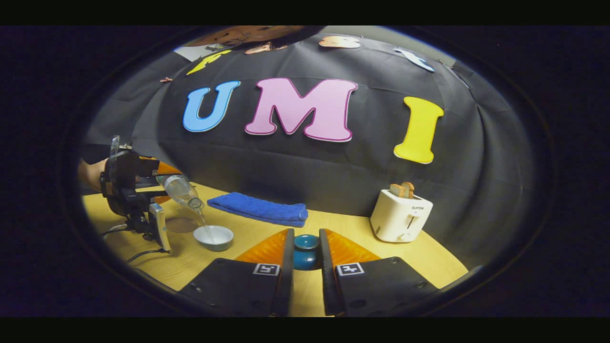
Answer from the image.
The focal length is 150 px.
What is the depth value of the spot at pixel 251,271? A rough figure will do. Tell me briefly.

0.06 meters, roughly.

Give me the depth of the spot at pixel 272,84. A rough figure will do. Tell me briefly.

About 0.40 meters from the camera.

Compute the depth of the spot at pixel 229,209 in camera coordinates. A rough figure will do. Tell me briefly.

About 0.42 meters from the camera.

